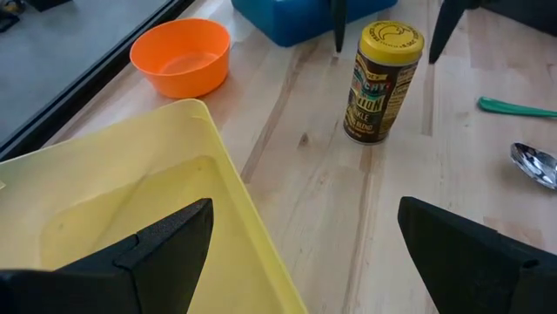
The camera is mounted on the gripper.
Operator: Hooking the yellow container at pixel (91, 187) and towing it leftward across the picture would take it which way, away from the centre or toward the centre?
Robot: Away from the centre
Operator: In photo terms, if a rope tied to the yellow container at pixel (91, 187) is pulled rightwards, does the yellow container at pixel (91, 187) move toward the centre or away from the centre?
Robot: Toward the centre
